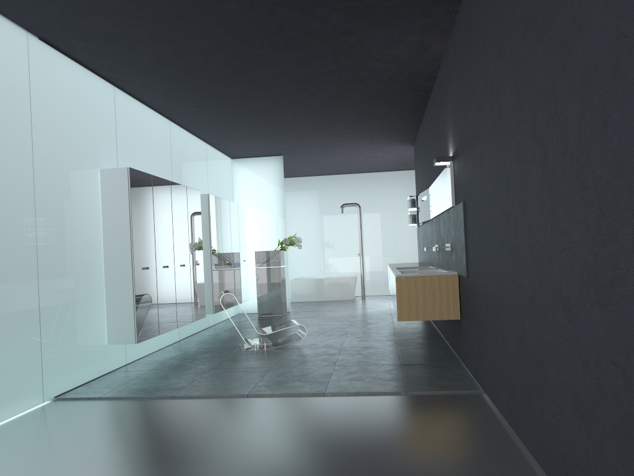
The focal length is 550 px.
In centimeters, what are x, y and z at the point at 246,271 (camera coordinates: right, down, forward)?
(-162, 50, 1269)

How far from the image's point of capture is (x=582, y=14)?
93.9 inches

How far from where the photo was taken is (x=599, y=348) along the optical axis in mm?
2374

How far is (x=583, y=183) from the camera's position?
97.0 inches

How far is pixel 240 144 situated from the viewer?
464 inches

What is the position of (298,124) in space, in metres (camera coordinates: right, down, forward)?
(-0.35, -2.33, 10.22)

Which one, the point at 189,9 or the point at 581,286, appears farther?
the point at 189,9

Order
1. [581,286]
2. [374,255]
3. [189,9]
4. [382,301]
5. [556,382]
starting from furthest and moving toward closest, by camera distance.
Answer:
[374,255]
[382,301]
[189,9]
[556,382]
[581,286]

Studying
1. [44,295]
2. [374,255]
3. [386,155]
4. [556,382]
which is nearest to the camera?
[556,382]

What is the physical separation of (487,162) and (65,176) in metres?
4.54

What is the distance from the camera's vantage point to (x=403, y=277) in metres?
6.54

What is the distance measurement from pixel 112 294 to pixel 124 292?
0.49 feet

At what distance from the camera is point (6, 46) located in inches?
207

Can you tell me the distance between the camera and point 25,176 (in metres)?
5.45

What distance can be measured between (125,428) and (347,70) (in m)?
5.12

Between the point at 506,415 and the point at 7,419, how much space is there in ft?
14.5

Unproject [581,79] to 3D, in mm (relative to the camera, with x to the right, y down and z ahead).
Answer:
(1171, -757, 2434)

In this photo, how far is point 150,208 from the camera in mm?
7473

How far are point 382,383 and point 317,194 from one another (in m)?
11.7

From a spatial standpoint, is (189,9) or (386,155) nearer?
(189,9)

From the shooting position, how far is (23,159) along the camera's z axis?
214 inches

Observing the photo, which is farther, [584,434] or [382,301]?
[382,301]

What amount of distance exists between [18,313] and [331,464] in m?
3.46
